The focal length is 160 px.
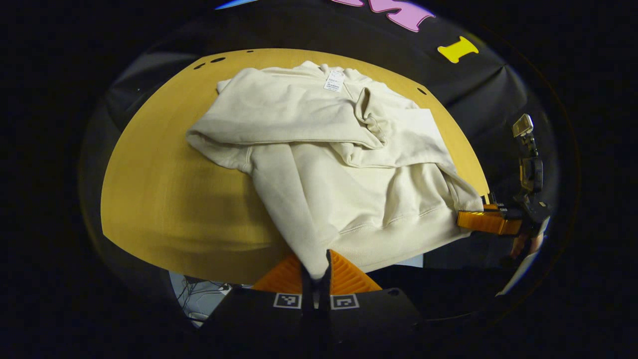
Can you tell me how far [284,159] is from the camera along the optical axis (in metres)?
0.17

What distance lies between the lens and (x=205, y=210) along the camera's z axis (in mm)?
151

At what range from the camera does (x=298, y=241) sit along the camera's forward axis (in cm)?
12.2

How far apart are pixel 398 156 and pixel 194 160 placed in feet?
1.00

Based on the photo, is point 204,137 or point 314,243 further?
point 204,137

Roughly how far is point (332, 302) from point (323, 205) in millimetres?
112

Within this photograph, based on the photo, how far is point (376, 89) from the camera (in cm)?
33.2

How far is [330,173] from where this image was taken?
0.18 meters

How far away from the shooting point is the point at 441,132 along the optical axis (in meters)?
0.35

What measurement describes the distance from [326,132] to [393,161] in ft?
0.38

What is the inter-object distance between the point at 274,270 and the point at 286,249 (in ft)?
0.20

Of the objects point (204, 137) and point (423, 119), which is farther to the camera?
point (423, 119)

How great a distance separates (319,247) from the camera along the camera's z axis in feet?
0.39

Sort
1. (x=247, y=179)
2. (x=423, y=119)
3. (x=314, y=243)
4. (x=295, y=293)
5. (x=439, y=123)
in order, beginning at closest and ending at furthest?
(x=295, y=293), (x=314, y=243), (x=247, y=179), (x=423, y=119), (x=439, y=123)

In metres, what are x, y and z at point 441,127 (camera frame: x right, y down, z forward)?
(0.391, -0.201, 0.362)

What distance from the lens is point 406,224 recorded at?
0.592ft

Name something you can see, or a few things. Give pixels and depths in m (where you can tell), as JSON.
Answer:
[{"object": "cream sweatshirt", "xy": [319, 149], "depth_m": 0.193}, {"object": "round wooden table", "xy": [159, 190]}]

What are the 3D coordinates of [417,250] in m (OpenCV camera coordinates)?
(0.141, 0.107, 0.173)
